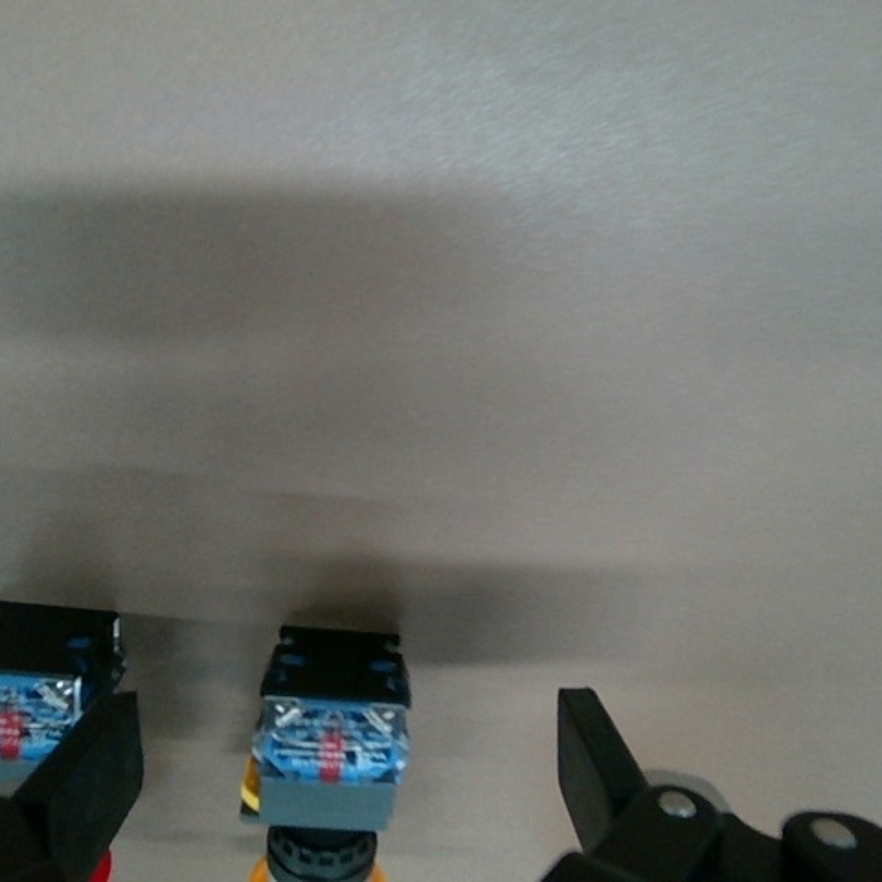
Seen from the camera, which direction should I sweep my arm to get from the yellow button at (333, 745) over to the red-capped button at (11, 706): left or right?

left

In this photo, which edge of the red-capped button at (11, 706) faces toward the yellow button at (333, 745): right or left?

right

